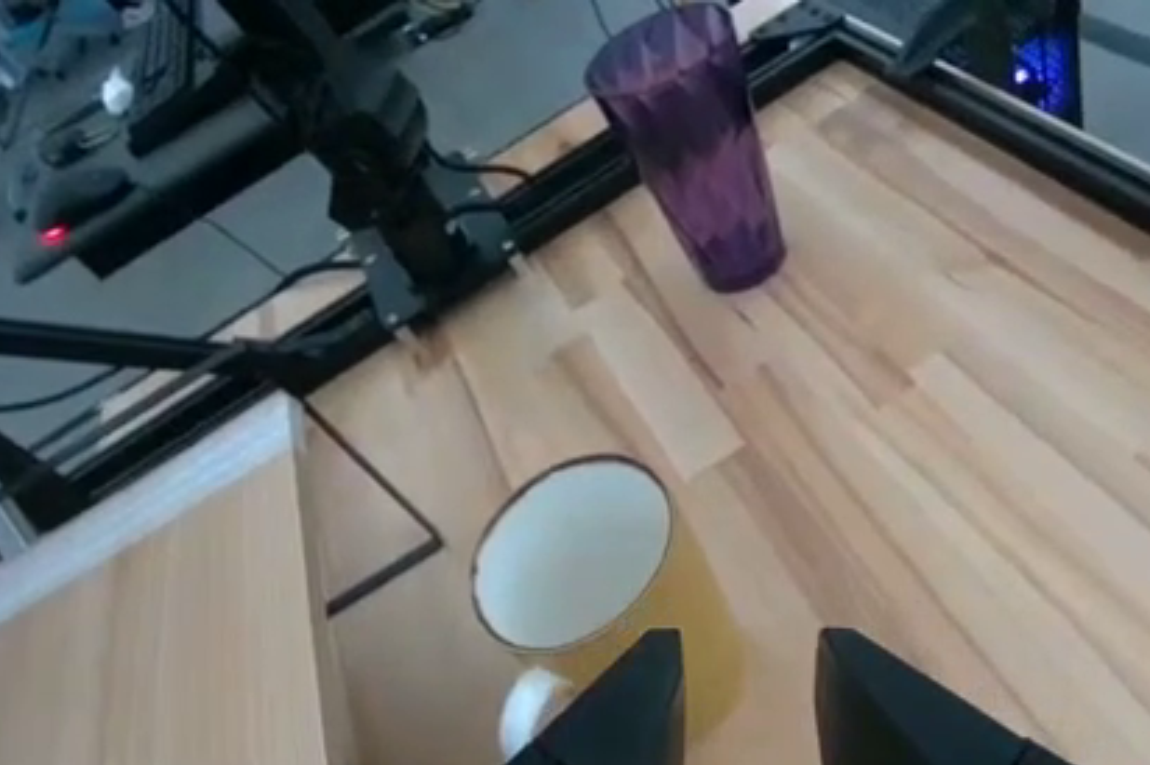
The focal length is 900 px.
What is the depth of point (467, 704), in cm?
49.1
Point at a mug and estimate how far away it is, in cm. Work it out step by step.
Location: (593, 573)
Opposite edges: (484, 628), (716, 582)
Apparent size = √((716 − 484)² + (628 − 582)²) = 237 px
Physical size ≈ 9.8 cm
Depth = focal length × physical size / apparent size = 900 × 9.8 / 237 = 37.2 cm
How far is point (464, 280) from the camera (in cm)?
72.2
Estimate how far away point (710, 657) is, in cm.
39.4
